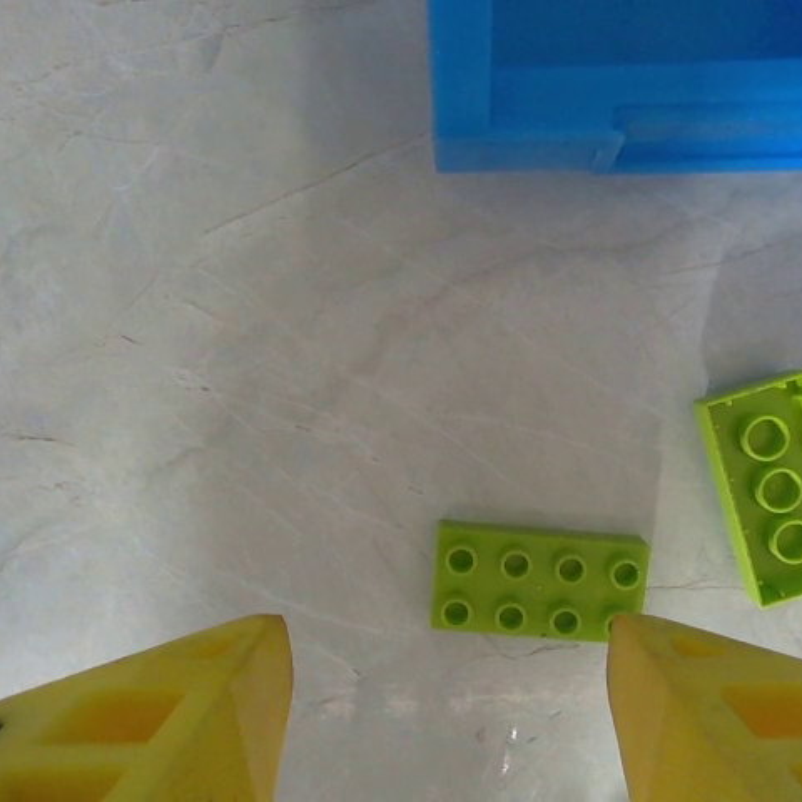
Prompt: Would the long green brick seen at (762, 430) have to move leftward in the picture to reach its centre?
Response: yes

Prompt: If the image centre were the origin and the x-axis pointed right, would the blue tray seen at (547, 84)'s x value be positive or negative?
Response: positive

